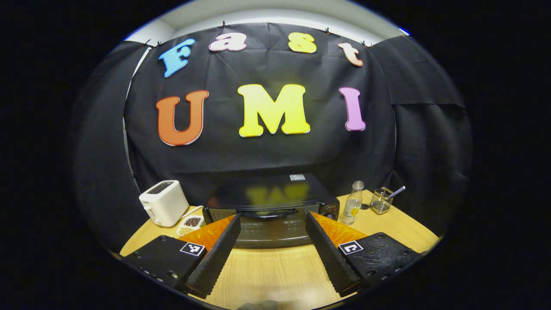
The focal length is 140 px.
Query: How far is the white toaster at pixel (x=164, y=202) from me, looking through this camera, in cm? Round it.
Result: 37
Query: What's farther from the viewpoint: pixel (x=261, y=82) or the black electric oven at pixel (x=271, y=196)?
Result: pixel (x=261, y=82)
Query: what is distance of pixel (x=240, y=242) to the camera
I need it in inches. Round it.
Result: 12
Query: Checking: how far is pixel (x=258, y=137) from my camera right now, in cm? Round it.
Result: 60
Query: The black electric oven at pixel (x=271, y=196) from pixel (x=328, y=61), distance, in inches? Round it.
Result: 33
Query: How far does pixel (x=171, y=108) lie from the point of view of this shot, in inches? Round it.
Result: 20
